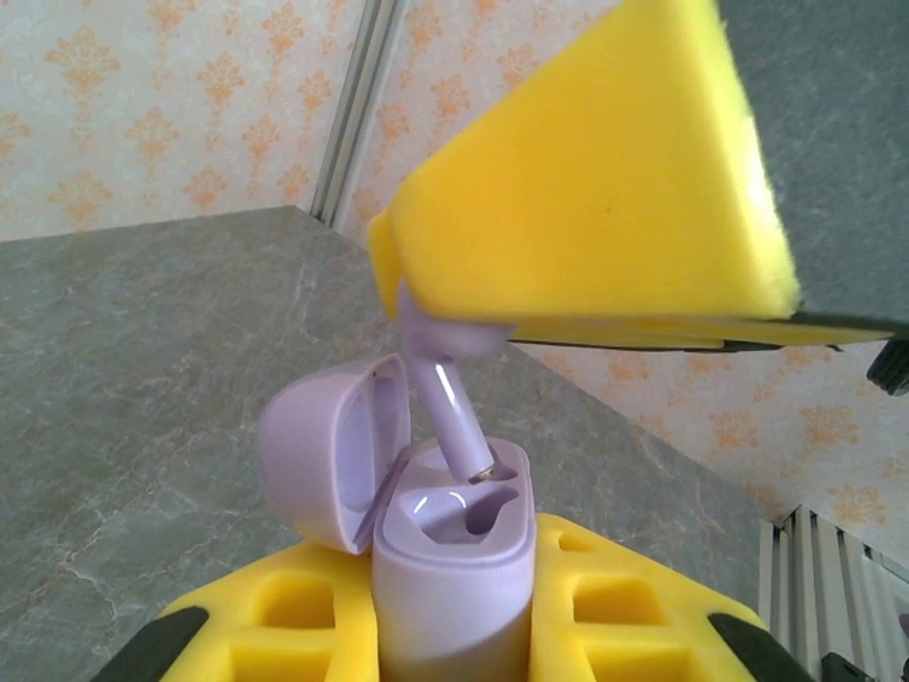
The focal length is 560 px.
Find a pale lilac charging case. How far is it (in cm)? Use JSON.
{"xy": [455, 569], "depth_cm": 6.0}
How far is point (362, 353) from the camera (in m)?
0.559
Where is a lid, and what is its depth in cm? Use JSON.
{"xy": [324, 452], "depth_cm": 6.3}
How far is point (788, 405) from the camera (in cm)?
60.9
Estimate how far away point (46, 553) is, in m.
0.296
